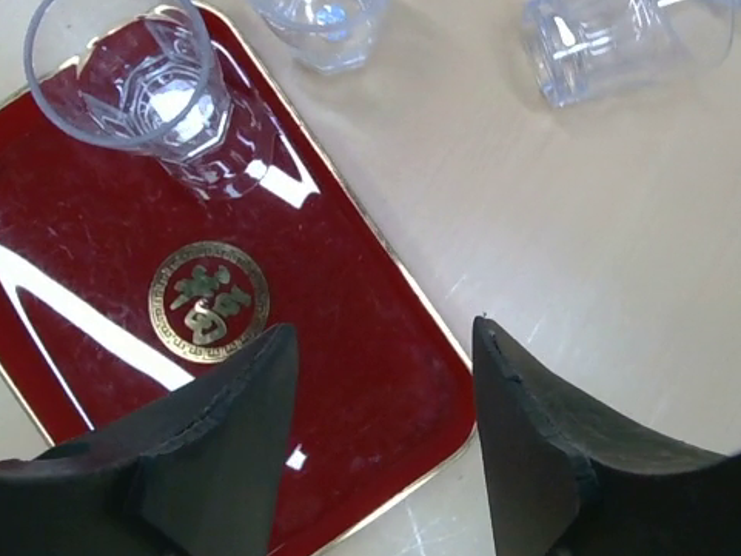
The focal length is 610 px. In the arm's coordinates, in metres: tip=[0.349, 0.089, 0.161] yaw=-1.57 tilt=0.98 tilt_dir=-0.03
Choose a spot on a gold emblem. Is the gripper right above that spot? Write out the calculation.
Gold emblem: at (208, 291)
Spot straight below the gripper: (381, 329)
Offset right in the image ≈ -0.079 m
Offset up in the image ≈ 0.018 m
Image right, in the arm's axes = (cos(yaw), sin(yaw)) = (cos(-1.57), sin(-1.57)) = (0.001, -1.000)
Image up, in the arm's axes = (-sin(yaw), cos(yaw)) = (1.000, 0.001)
Move = offset right × image right + offset up × image up = -0.079 × (0.001, -1.000) + 0.018 × (1.000, 0.001) = (0.018, 0.079) m
New position = tip + move = (0.349, 0.089) + (0.018, 0.079) = (0.367, 0.168) m
Length of the move = √(0.018² + 0.079²) = 0.081 m
Lined up (within 0.02 m)? 0.081 ≥ 0.02, so no
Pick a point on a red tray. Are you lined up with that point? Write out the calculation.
Red tray: at (65, 245)
Spot straight below the gripper: (381, 329)
Offset right in the image ≈ -0.144 m
Offset up in the image ≈ 0.039 m
Image right, in the arm's axes = (cos(yaw), sin(yaw)) = (cos(-1.57), sin(-1.57)) = (0.001, -1.000)
Image up, in the arm's axes = (-sin(yaw), cos(yaw)) = (1.000, 0.001)
Move = offset right × image right + offset up × image up = -0.144 × (0.001, -1.000) + 0.039 × (1.000, 0.001) = (0.039, 0.144) m
New position = tip + move = (0.349, 0.089) + (0.039, 0.144) = (0.388, 0.233) m
Length of the move = √(0.039² + 0.144²) = 0.149 m
Lined up (within 0.02 m)? 0.149 ≥ 0.02, so no
